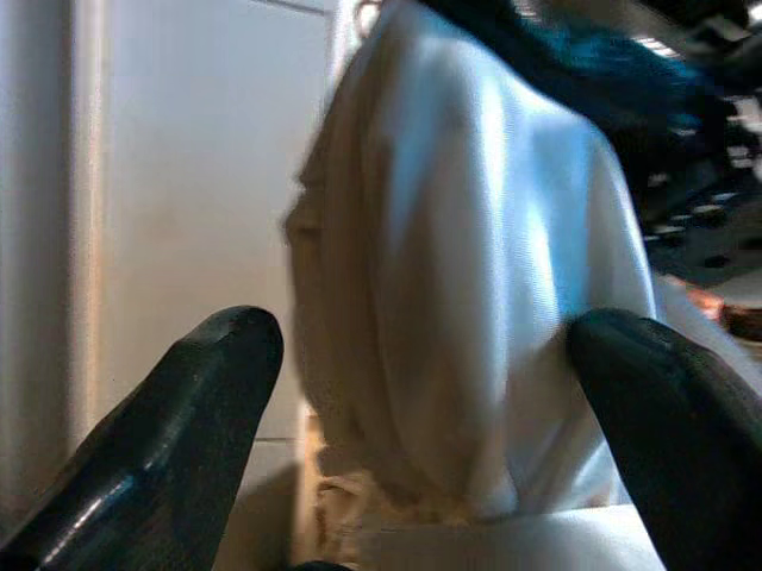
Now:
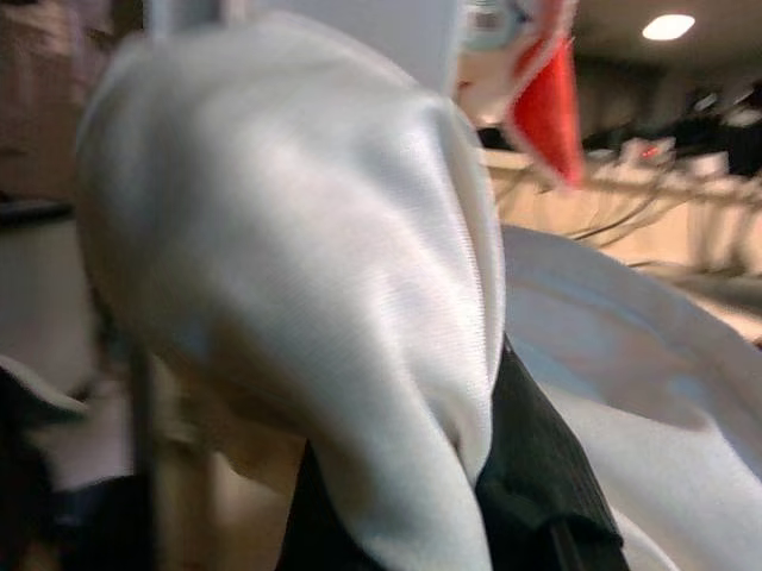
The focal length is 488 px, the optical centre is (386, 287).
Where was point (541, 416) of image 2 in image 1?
on the gripper
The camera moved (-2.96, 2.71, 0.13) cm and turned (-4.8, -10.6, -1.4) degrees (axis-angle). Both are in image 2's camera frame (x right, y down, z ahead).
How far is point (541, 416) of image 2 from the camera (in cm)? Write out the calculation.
Same point in image 1: it moves with the camera, so can't triangulate
Estimated depth ≈ 6.5 cm
